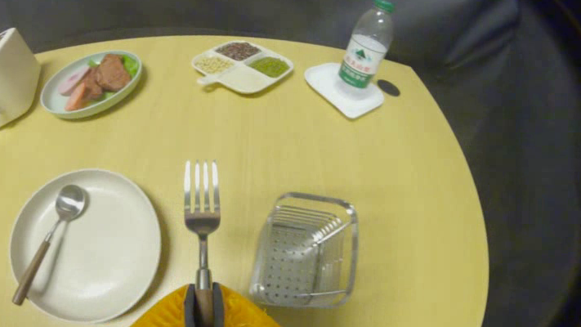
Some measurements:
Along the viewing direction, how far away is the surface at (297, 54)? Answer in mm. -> That's 555mm.
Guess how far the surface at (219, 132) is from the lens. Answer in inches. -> Looks like 15.1in.
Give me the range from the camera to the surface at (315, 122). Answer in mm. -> Maybe 432mm.
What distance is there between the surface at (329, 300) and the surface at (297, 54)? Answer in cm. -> roughly 53.3cm
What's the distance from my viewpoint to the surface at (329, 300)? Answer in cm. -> The surface at (329, 300) sits about 26.8cm away.
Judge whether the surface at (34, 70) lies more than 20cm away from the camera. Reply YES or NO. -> YES.
